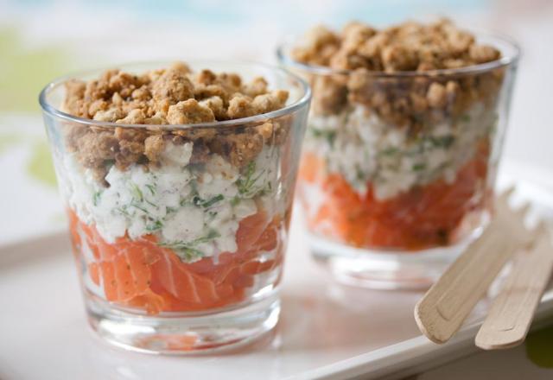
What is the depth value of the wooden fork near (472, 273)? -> About 40.5 centimeters.
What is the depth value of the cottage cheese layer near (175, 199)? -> About 35.8 centimeters.
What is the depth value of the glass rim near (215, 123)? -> About 35.2 centimeters.
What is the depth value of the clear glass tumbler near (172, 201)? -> About 35.9 centimeters.
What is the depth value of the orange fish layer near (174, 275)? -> About 37.1 centimeters.
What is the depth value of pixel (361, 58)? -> About 42.4 centimeters.
